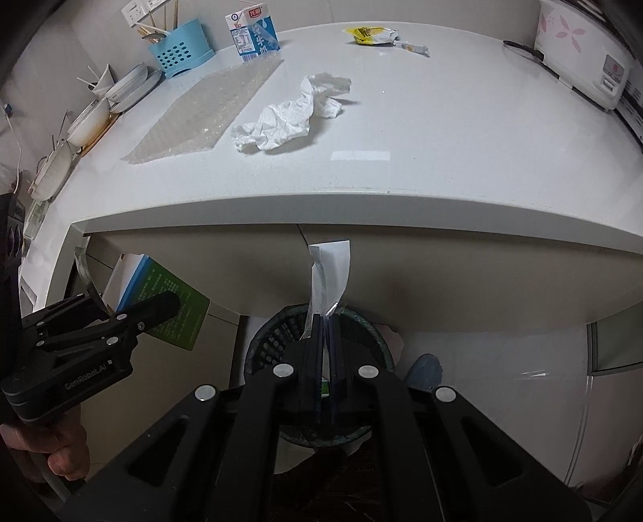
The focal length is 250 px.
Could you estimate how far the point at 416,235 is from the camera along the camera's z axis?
22.0cm

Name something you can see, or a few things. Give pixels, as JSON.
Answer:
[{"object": "clear plastic wrapper", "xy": [330, 273]}, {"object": "milk carton", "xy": [251, 34]}, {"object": "blue utensil holder", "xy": [181, 52]}]

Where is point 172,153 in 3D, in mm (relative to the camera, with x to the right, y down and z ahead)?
(-173, -120, 216)

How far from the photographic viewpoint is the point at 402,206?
15.4cm

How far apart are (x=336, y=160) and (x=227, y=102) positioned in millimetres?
189

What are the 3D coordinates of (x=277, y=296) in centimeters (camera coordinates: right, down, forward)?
(-10.9, 7.6, 52.2)

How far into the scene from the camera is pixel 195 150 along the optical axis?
206 millimetres

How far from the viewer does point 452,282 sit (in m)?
0.314

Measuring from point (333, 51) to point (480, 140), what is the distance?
265 millimetres

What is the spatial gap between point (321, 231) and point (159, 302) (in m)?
0.158

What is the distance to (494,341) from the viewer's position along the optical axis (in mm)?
781

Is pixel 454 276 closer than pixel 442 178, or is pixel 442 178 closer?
pixel 442 178

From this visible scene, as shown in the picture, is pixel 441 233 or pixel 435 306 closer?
pixel 441 233

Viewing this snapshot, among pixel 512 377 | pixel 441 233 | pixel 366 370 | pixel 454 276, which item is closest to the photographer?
pixel 366 370

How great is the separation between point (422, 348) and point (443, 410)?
88.5 centimetres

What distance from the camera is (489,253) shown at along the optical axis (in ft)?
0.730

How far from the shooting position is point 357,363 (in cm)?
8.6

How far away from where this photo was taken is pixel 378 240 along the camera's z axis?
0.240 meters
